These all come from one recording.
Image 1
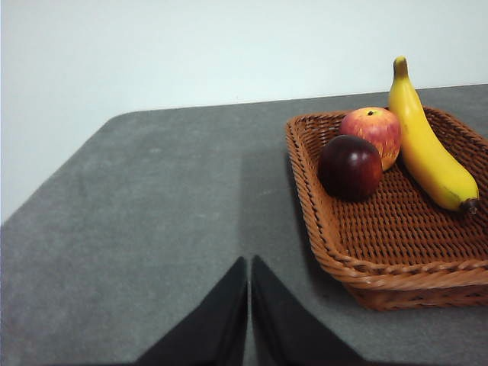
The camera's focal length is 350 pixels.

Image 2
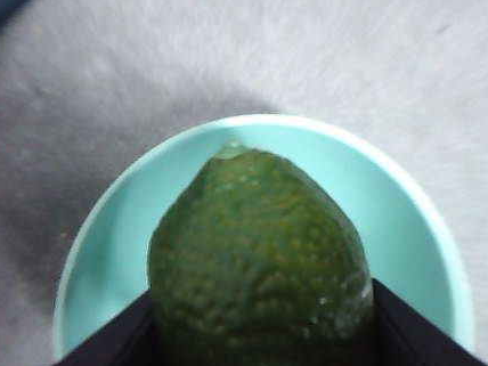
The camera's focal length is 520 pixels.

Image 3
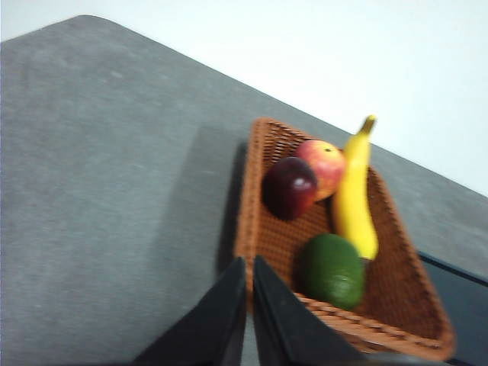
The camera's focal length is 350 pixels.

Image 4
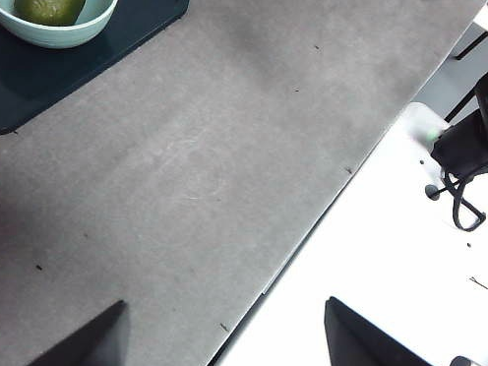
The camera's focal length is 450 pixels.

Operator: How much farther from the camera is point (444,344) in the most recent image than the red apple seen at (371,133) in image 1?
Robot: 8.1 cm
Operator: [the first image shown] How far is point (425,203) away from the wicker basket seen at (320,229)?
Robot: 16.0 cm
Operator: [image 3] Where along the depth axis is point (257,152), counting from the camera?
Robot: 37.7 cm
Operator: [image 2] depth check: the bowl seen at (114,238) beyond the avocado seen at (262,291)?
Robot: Yes
